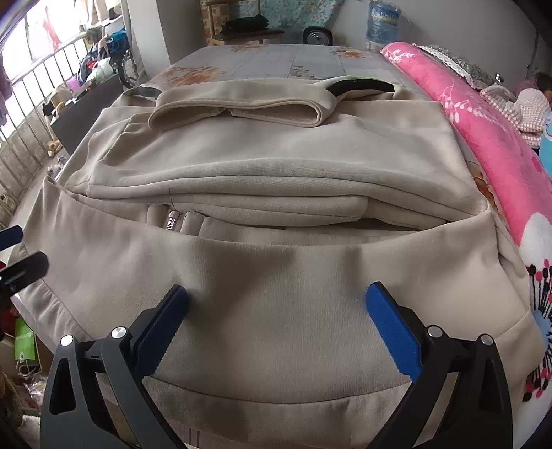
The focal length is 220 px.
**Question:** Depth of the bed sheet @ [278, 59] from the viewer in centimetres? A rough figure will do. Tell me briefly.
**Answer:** The camera is 37 centimetres from the bed sheet @ [278, 59].

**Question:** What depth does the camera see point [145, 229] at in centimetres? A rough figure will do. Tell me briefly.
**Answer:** Estimated at 13 centimetres.

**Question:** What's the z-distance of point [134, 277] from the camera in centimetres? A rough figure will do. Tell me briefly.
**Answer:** Point [134, 277] sits about 11 centimetres away.

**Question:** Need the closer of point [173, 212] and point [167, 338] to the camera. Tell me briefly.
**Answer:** Point [167, 338] is in front.

